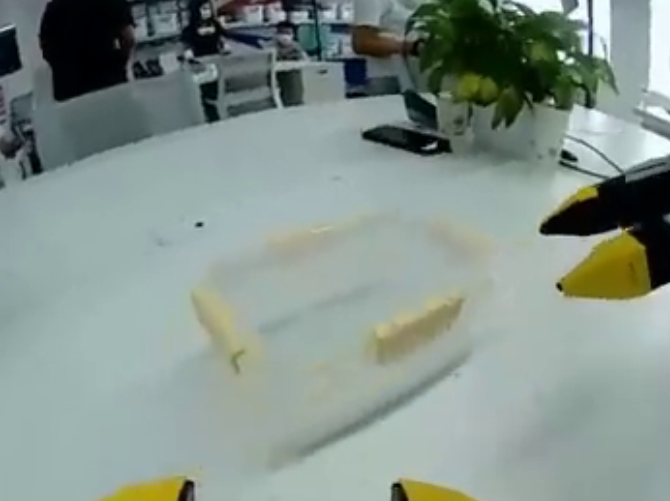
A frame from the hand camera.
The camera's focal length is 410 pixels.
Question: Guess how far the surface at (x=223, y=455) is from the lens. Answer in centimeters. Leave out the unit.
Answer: 20.2

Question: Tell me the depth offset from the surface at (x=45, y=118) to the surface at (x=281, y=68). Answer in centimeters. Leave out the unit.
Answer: 226.4

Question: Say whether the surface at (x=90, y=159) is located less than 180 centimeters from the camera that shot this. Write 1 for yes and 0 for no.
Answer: 1

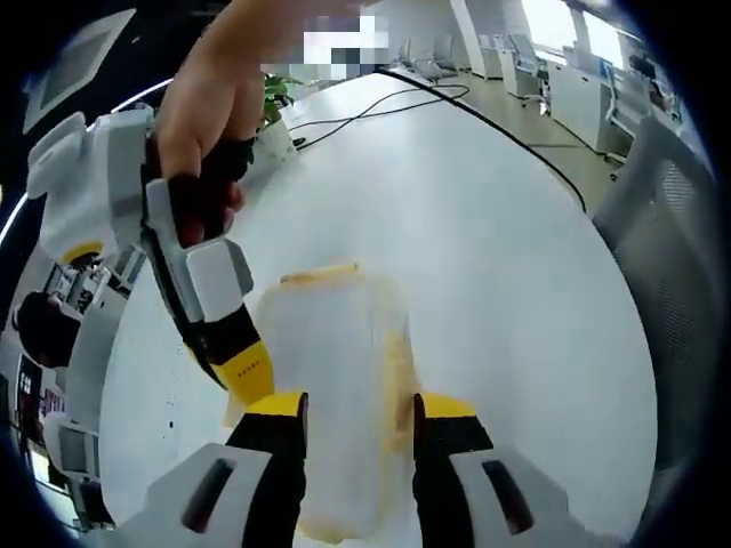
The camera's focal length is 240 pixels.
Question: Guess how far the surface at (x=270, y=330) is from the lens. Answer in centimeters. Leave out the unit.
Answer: 25.3

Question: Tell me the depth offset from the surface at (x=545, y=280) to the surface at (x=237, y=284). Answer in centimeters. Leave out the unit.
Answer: -8.2

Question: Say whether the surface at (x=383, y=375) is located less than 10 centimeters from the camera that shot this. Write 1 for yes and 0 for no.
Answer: 0

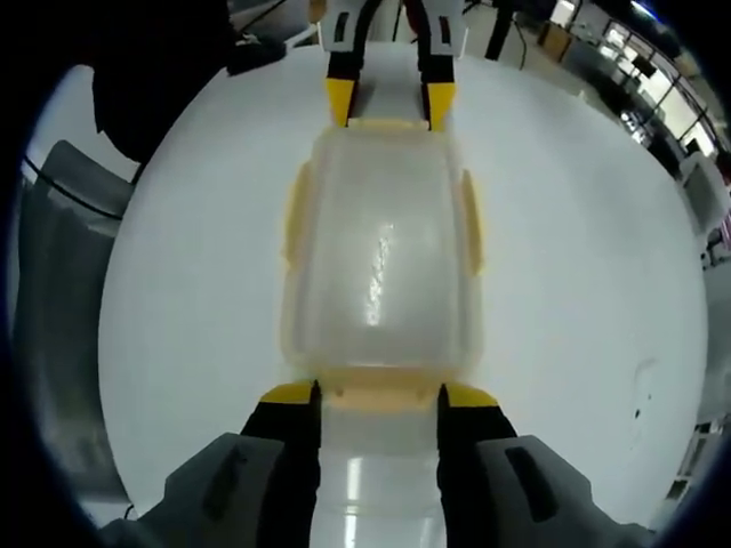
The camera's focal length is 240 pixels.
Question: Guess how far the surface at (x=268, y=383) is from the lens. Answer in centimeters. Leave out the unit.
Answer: 12.1

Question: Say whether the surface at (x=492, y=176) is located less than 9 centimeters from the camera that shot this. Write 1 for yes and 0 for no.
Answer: 0

